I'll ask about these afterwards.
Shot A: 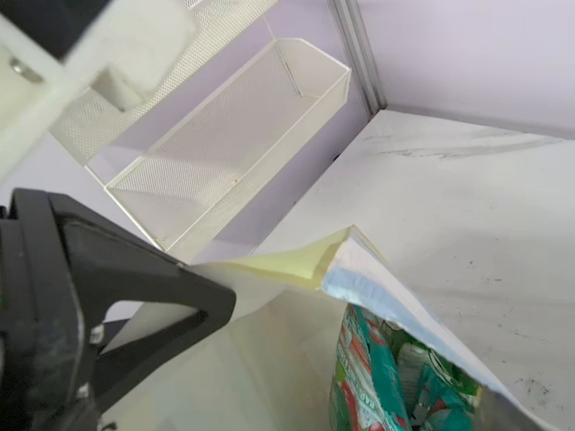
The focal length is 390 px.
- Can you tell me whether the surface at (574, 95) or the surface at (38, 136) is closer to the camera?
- The surface at (38, 136)
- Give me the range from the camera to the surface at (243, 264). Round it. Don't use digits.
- Sixteen centimetres
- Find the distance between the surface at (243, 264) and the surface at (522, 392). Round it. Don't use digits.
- Thirty-four centimetres
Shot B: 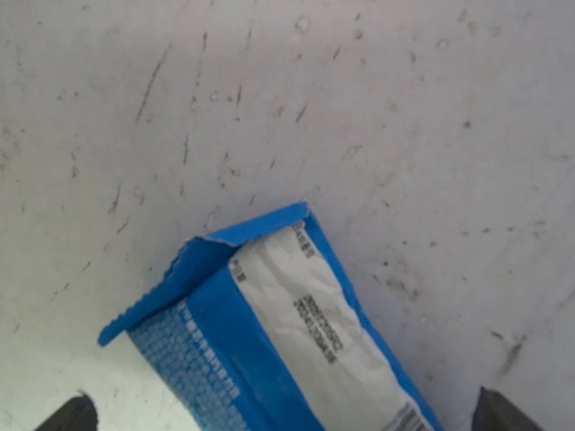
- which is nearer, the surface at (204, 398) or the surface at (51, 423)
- The surface at (51, 423)
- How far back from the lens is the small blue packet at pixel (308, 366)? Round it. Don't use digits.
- Ten centimetres
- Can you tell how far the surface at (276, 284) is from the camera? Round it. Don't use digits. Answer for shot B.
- Ten centimetres
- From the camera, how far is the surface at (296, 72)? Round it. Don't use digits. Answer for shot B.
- Ten centimetres
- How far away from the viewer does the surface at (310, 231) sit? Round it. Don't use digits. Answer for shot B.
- Ten centimetres
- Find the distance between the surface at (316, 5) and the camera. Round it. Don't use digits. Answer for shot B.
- Ten centimetres
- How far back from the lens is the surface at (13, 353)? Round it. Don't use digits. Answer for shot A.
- Eight centimetres
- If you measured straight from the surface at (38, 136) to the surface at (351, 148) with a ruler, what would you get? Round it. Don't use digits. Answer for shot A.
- Sixty-six centimetres
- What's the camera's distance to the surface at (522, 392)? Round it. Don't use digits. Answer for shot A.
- Thirty-eight centimetres
